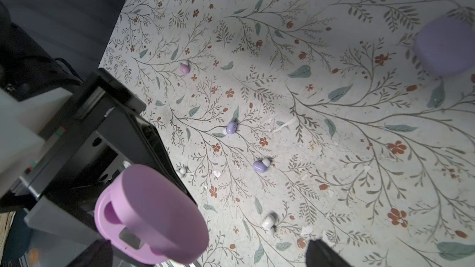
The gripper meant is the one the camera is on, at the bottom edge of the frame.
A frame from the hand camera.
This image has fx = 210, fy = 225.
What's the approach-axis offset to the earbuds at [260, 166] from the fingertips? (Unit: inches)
8.2
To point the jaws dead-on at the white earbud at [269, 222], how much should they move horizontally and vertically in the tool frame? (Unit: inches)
right: 3.3 and down: 6.3
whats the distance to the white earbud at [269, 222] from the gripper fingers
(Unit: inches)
9.4
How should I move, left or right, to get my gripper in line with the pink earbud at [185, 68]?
left
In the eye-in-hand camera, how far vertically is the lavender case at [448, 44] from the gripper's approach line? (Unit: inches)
up: 2.6
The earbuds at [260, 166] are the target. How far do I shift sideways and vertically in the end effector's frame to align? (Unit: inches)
right: 2.9 and down: 4.1
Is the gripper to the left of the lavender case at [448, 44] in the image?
yes
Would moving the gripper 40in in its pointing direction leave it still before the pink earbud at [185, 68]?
no
